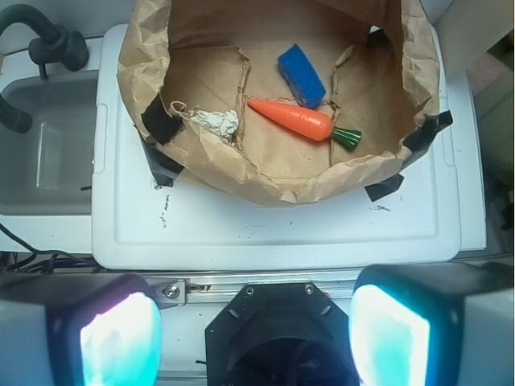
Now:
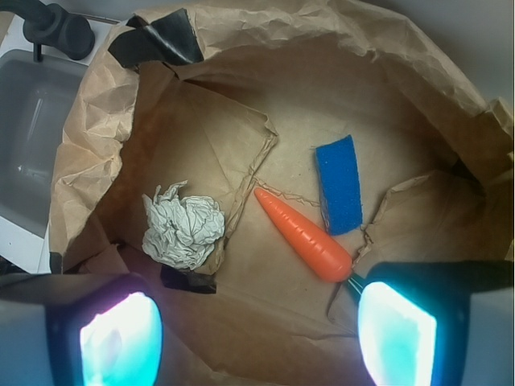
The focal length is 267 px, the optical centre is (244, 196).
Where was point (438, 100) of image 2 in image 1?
out of view
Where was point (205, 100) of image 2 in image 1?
[191, 57]
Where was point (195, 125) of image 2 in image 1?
[189, 75]
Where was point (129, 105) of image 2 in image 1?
[165, 24]
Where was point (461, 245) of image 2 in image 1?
[395, 85]
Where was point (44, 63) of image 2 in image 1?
[50, 80]
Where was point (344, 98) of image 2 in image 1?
[282, 25]
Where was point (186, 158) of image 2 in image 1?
[190, 99]
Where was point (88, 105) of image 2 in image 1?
[141, 27]
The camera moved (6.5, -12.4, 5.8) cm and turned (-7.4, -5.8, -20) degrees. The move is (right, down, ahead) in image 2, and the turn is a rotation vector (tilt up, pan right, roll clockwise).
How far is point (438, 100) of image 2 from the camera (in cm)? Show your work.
Match in image 1: out of view, so can't triangulate
Estimated depth ≈ 13.1 cm
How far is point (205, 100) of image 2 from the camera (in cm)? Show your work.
Match in image 1: (191, 57)
Lens distortion: small
Corrected for the turn = (191, 57) rotated by (7.4, 5.8, 20) degrees = (275, 5)
Parallax in y = 5 − 100 = -95 px
Pixels from centre = 5 − 196 = -191 px
Depth = (focal length × move down − pixels from centre × move ahead) / parallax = (267 × (-12.4) − (-191) × 5.8) / (-95) = (-3310.8 − (-1107.8)) / (-95) = -2203 / (-95) = 23.2 cm
